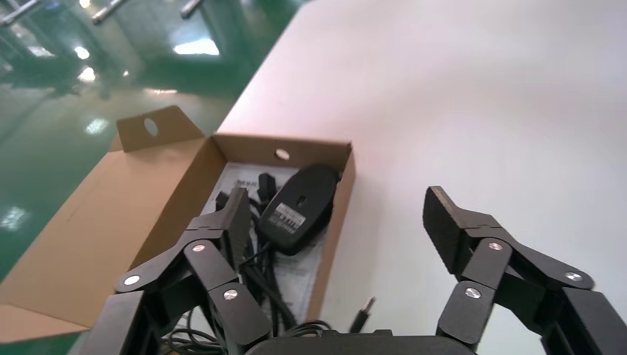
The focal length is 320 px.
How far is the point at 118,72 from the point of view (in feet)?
7.994

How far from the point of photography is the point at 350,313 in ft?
0.969

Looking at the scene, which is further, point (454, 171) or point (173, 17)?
point (173, 17)

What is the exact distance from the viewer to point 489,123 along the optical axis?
1.310ft

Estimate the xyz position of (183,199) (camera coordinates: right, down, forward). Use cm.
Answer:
(-15.4, 2.1, 37.8)

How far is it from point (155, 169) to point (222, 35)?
7.835 ft

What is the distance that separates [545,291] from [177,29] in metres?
3.172

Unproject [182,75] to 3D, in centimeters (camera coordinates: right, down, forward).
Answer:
(-91.1, -73.8, 222.1)

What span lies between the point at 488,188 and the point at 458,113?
0.122m

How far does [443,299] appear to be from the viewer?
28.7cm

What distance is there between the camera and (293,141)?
0.376m

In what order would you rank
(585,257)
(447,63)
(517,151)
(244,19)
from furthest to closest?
(244,19), (447,63), (517,151), (585,257)

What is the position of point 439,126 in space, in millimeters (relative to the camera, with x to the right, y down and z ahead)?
(161, -70, 413)

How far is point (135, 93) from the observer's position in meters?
2.199

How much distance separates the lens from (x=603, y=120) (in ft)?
1.202

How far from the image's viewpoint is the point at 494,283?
0.092 meters

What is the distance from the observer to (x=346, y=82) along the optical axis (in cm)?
51.2

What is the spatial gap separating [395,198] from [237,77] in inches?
75.91

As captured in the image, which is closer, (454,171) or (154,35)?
(454,171)

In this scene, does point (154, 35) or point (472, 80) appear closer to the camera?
point (472, 80)

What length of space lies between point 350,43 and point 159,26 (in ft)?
9.419

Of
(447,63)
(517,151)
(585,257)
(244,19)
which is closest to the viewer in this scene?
(585,257)

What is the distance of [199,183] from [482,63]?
435mm
